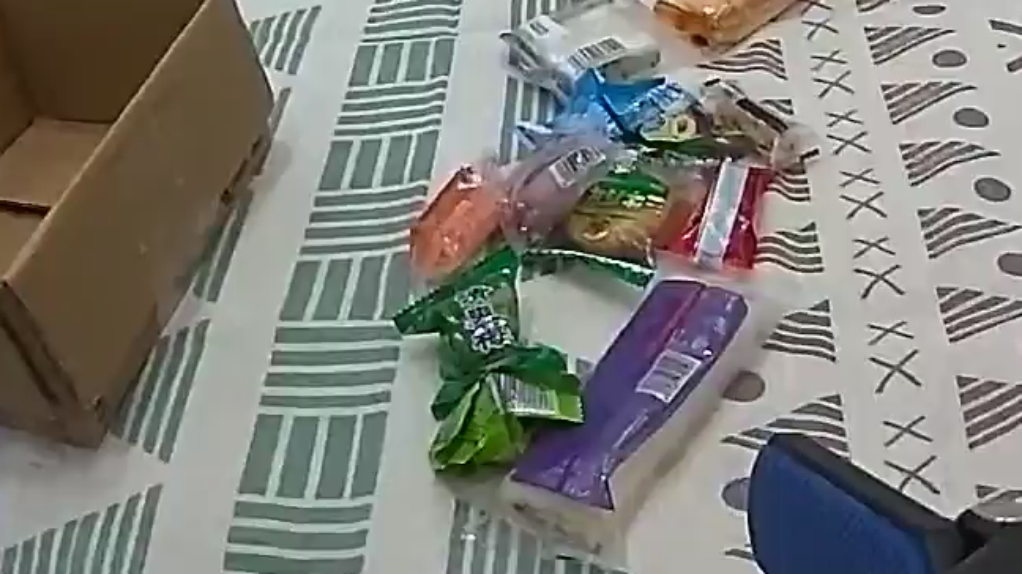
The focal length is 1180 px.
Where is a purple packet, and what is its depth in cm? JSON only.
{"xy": [584, 478], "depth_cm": 37.4}
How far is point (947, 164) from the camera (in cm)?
47.4
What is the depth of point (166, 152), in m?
0.48
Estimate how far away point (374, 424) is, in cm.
44.0
